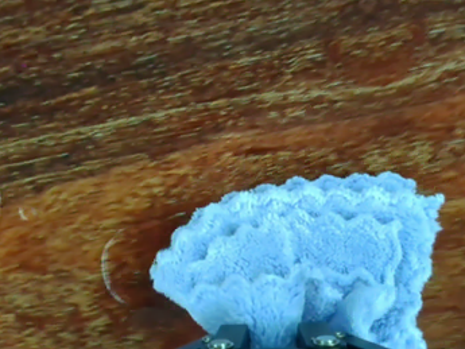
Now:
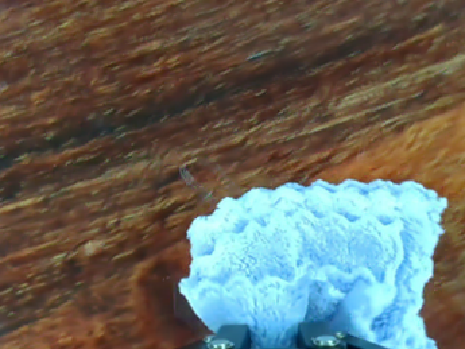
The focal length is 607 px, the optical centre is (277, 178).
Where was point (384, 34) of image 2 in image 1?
[34, 90]
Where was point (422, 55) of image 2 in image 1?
[71, 117]
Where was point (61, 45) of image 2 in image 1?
out of view
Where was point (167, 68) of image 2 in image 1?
out of view
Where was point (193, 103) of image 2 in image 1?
out of view
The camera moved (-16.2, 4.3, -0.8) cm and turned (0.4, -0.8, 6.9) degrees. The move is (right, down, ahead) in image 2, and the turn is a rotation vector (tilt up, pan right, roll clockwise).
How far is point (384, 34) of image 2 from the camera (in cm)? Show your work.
In image 1: (34, 90)
Lens distortion: small
Corrected for the turn = (34, 90) rotated by (-0.4, 0.8, -6.9) degrees = (35, 124)
Parallax in x = 35 - 384 = -349 px
Pixels from centre = 35 - 277 = -242 px
Depth = (focal length * move right - pixels from centre * move ahead) / parallax = (607 * (-16.2) - (-242) * (-0.8)) / (-349) = (-9833.4 - 193.6) / (-349) = -10027 / (-349) = 28.7 cm
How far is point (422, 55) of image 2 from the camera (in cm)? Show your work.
In image 1: (71, 117)
Lens distortion: small
Corrected for the turn = (71, 117) rotated by (-0.4, 0.8, -6.9) degrees = (75, 146)
Parallax in x = 75 - 422 = -347 px
Pixels from centre = 75 - 277 = -202 px
Depth = (focal length * move right - pixels from centre * move ahead) / parallax = (607 * (-16.2) - (-202) * (-0.8)) / (-347) = (-9833.4 - 161.6) / (-347) = -9995 / (-347) = 28.8 cm
